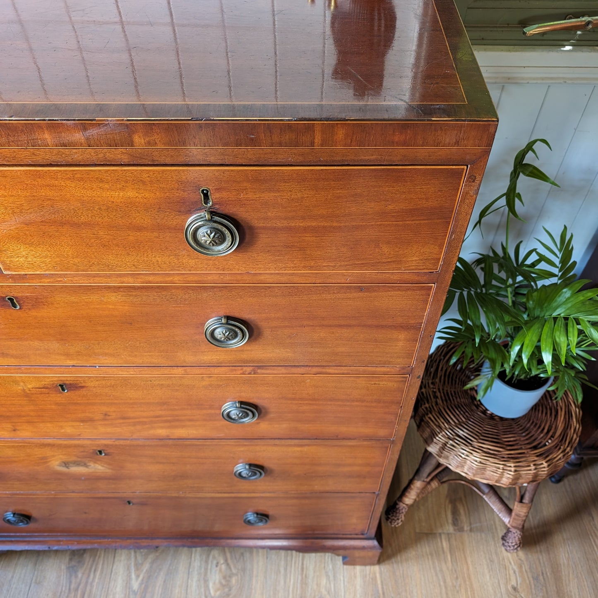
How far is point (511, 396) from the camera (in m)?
1.062
